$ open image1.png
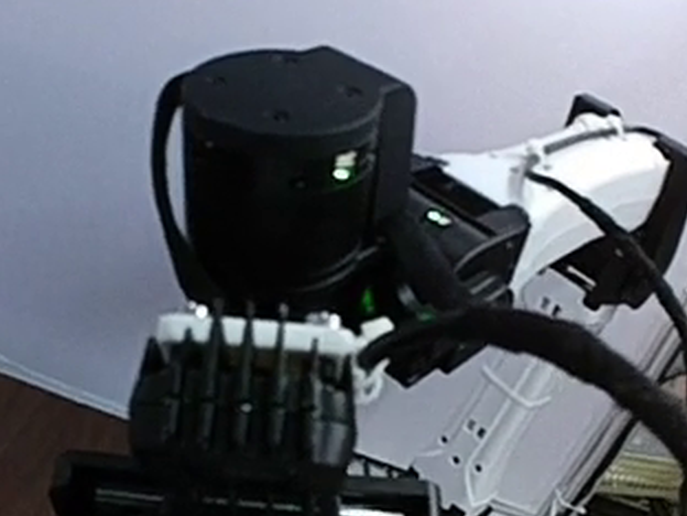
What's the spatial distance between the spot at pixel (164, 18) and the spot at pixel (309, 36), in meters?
0.133 m
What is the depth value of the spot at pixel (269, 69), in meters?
0.213 m
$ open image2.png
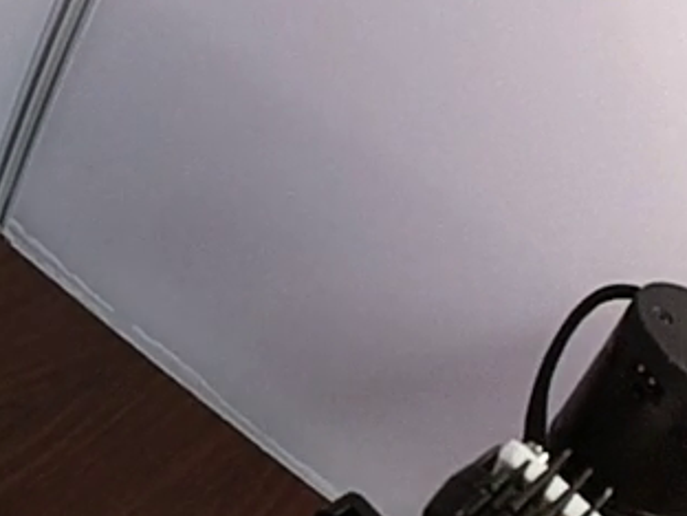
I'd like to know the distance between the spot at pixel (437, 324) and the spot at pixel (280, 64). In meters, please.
0.297 m
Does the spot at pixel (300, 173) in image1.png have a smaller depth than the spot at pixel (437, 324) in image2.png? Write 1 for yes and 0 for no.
1
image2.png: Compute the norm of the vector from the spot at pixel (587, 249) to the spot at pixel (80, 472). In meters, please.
0.494 m
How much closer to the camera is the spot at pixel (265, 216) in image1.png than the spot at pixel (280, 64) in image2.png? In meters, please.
0.524 m
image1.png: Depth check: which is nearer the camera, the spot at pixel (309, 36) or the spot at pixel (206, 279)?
the spot at pixel (206, 279)
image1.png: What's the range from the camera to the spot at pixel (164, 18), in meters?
0.639 m
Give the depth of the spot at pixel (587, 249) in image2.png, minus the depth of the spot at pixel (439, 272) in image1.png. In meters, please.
0.414 m
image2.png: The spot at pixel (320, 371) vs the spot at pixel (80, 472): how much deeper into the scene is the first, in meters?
0.184 m
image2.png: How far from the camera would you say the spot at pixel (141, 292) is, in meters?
0.824 m
